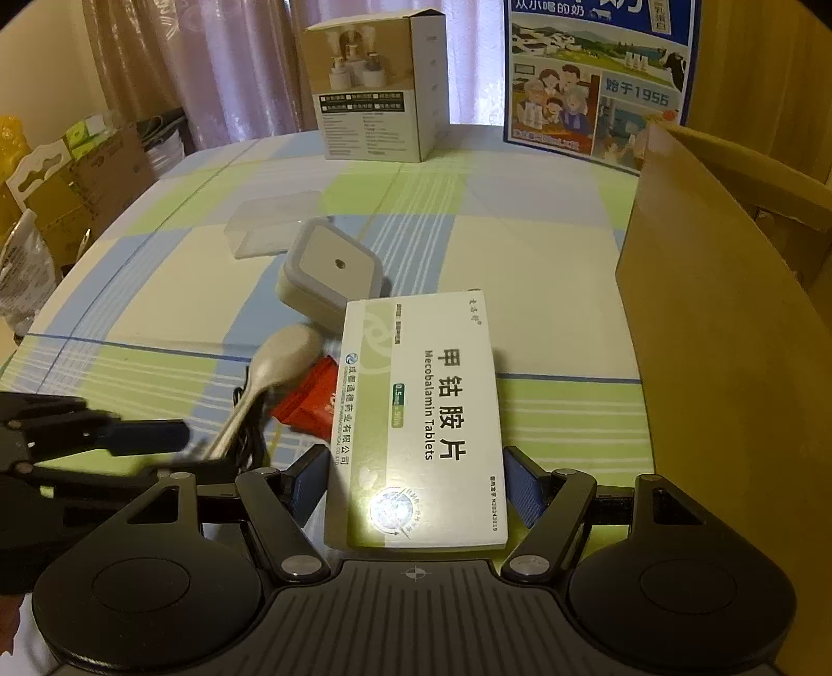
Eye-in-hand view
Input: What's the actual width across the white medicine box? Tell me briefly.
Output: Just about 6.1 cm.
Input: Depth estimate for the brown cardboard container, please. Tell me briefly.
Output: About 10.8 cm.
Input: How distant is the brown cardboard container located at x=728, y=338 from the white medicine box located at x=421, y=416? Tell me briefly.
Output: ~12.0 cm
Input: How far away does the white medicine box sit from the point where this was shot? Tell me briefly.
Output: About 13.8 cm.
